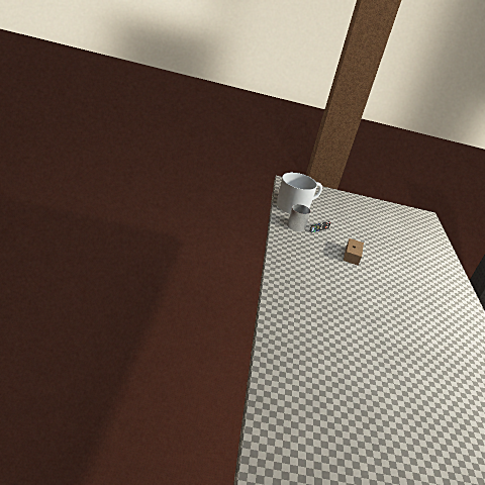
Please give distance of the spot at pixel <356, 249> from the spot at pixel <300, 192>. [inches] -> 9 inches
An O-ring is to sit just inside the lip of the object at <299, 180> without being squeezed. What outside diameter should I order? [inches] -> 4 inches
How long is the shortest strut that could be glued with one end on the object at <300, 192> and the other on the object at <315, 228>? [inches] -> 3 inches
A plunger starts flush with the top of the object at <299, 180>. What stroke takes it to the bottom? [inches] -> 3 inches
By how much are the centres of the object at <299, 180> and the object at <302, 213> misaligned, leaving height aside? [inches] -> 4 inches
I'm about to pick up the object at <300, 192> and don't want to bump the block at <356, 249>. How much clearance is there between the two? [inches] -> 6 inches
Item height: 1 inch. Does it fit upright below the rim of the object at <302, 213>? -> yes
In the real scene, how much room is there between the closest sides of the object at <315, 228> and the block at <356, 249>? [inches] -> 3 inches
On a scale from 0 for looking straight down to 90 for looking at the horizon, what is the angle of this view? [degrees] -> 56°
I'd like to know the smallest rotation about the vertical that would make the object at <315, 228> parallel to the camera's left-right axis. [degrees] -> 35°
